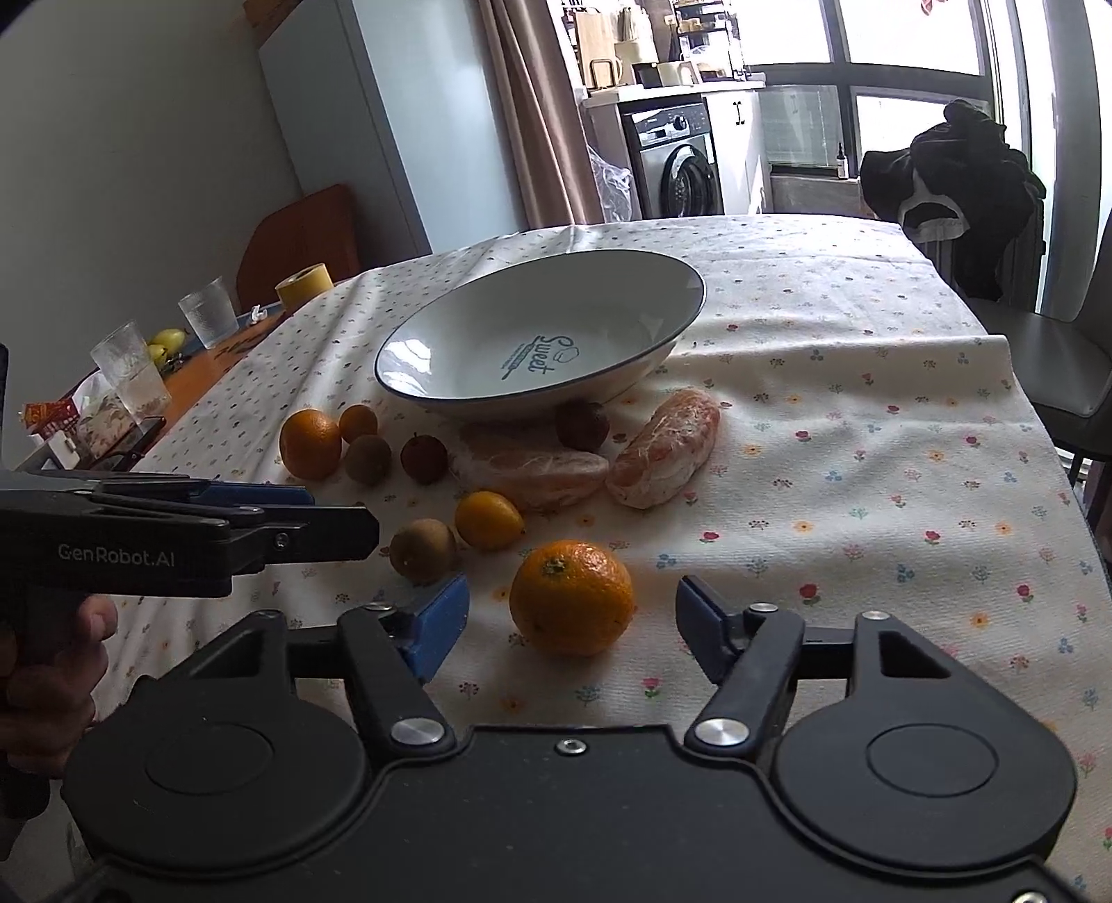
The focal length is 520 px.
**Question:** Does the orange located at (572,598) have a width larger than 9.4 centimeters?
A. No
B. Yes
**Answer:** A

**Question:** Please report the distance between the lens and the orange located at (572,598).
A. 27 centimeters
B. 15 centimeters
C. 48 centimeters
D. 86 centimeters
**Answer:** B

